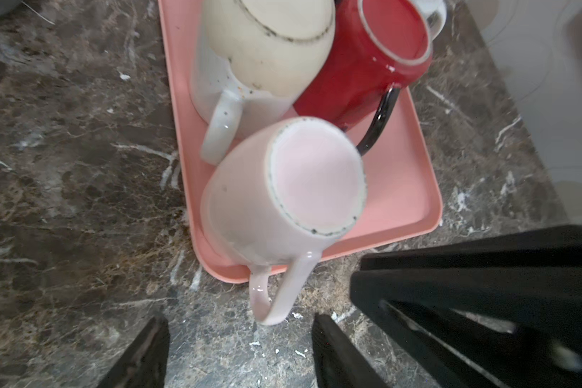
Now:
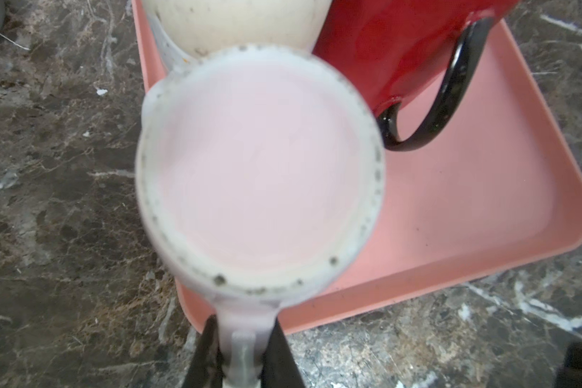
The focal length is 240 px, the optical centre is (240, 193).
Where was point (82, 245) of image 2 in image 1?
[106, 204]
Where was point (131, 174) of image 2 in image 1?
[151, 151]
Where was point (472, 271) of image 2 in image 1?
[379, 241]
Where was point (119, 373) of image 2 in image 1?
[137, 307]
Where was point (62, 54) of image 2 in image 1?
[88, 36]
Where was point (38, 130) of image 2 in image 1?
[64, 99]
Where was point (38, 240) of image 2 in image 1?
[64, 196]
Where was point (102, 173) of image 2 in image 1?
[124, 146]
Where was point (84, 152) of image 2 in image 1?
[108, 126]
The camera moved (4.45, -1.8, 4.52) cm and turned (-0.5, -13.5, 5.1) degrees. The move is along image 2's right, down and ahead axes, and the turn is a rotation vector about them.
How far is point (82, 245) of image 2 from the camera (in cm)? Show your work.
Same point in image 1: (106, 204)
Lens distortion: small
With the camera's turn undone = (106, 204) rotated by (0.5, 13.5, -5.1) degrees = (174, 209)
Parallax in x = 174 - 82 = 92 px
Pixels from centre = 174 - 240 = -66 px
Depth = (focal length * move right - pixels from centre * move ahead) / parallax = (240 * 4.45 - (-66) * 4.52) / 92 = (1068 - (-298.32)) / 92 = 1366.32 / 92 = 14.9 cm
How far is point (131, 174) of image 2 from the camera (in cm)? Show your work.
Same point in image 1: (151, 151)
Lens distortion: small
With the camera's turn undone = (151, 151) rotated by (0.5, 13.5, -5.1) degrees = (208, 157)
Parallax in x = 208 - 131 = 77 px
Pixels from centre = 208 - 240 = -32 px
Depth = (focal length * move right - pixels from centre * move ahead) / parallax = (240 * 4.45 - (-32) * 4.52) / 77 = (1068 - (-144.64)) / 77 = 1212.64 / 77 = 15.7 cm
